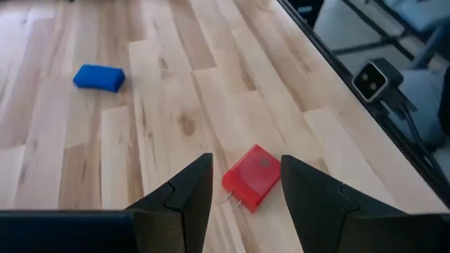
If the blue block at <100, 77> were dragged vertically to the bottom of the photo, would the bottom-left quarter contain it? Yes
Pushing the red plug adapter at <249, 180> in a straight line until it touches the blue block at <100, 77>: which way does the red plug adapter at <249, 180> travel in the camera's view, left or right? Left
